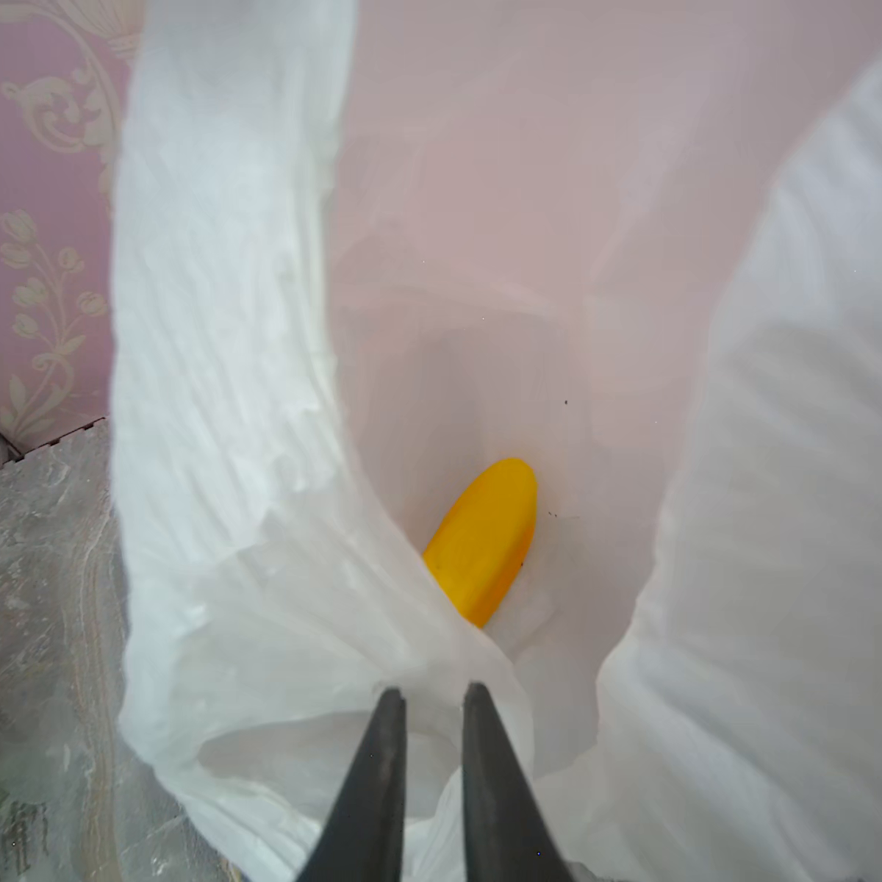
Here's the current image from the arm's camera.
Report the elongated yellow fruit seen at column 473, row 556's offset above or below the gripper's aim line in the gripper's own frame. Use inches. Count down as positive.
4.0
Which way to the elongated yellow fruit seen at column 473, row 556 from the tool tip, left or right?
right
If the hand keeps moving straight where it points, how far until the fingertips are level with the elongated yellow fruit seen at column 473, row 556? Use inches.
6.6
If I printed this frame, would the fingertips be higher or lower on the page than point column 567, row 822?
higher
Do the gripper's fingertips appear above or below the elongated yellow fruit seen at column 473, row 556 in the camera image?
below
